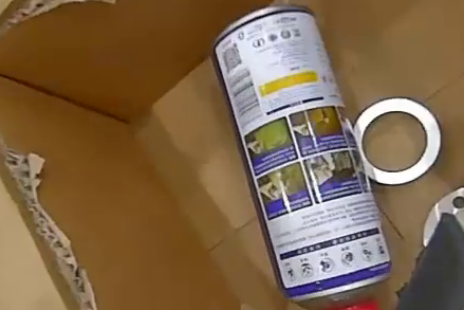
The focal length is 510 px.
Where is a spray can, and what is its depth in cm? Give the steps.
Pixel: (316, 207)
Endpoints: (254, 199), (362, 168)
Span in pixels = sqrt((362 - 254)^2 + (199 - 168)^2) = 112 px
True span: about 6.0 cm
Distance = focal length * true span / span in pixels = 510 * 6.0 / 112 = 27.3 cm
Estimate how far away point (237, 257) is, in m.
0.352
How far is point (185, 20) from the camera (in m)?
0.317
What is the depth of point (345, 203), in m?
0.267
